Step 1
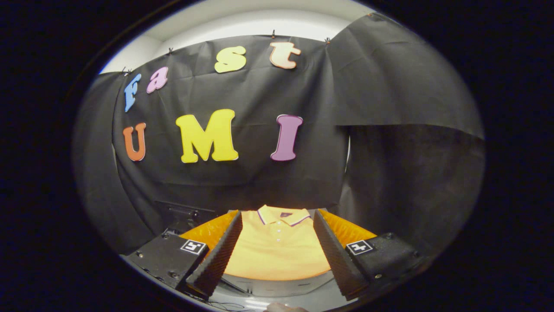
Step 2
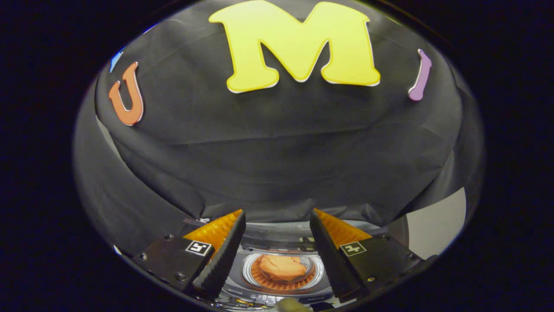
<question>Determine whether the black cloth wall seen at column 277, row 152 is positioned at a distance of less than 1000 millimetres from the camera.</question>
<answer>Yes.</answer>
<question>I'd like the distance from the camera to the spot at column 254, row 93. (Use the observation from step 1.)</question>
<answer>672 millimetres.</answer>
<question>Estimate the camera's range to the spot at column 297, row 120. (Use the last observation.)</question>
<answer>363 millimetres.</answer>
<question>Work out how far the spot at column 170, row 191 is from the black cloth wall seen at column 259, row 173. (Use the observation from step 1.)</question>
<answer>679 millimetres.</answer>
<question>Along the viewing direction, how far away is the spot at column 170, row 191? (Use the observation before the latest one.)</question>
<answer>727 millimetres.</answer>
